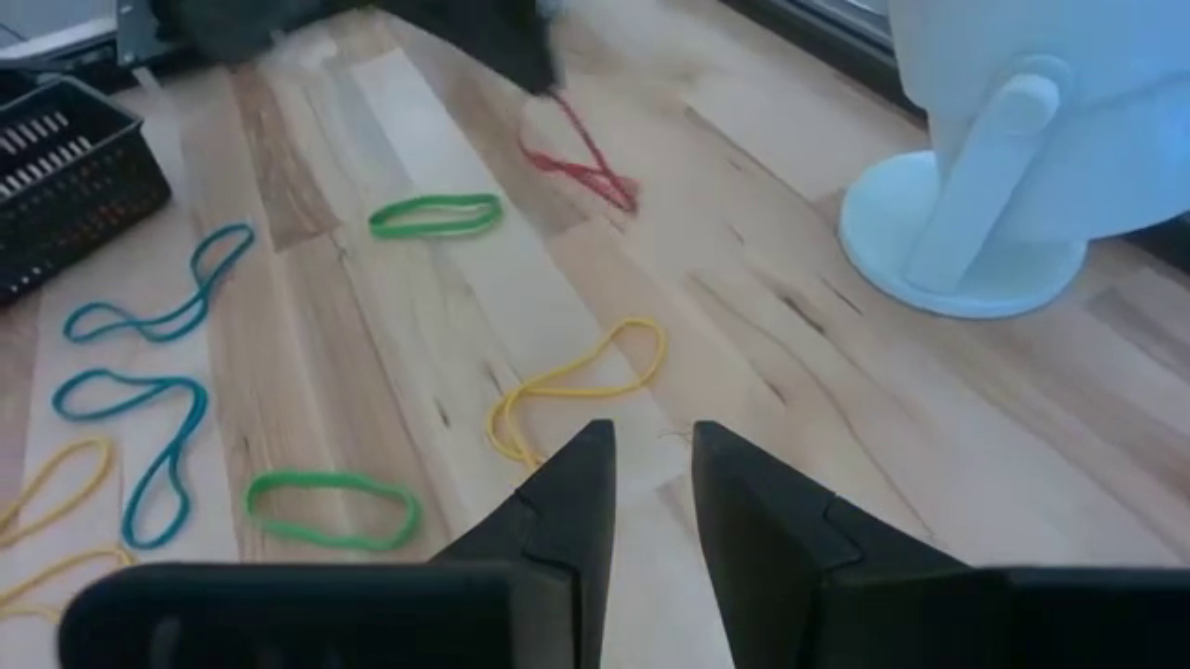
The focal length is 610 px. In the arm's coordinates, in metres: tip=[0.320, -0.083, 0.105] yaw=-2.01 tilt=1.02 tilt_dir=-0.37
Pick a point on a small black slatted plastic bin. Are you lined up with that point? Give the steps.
Small black slatted plastic bin: at (84, 186)
Spot straight below the gripper: (670, 613)
Gap right in the image ≈ -0.318 m
Gap up in the image ≈ 0.228 m
Image right, in the arm's axes = (cos(yaw), sin(yaw)) = (cos(-2.01), sin(-2.01)) = (-0.425, -0.905)
Image up, in the arm's axes = (-sin(yaw), cos(yaw)) = (0.905, -0.425)
Move = gap right × image right + gap up × image up = -0.318 × (-0.425, -0.905) + 0.228 × (0.905, -0.425) = (0.341, 0.191) m
Target = tip + move = (0.320, -0.083) + (0.341, 0.191) = (0.661, 0.108) m
Distance to move = √(0.341² + 0.191²) = 0.391 m
Lined up (within 0.02 m)? 0.391 ≥ 0.02, so no
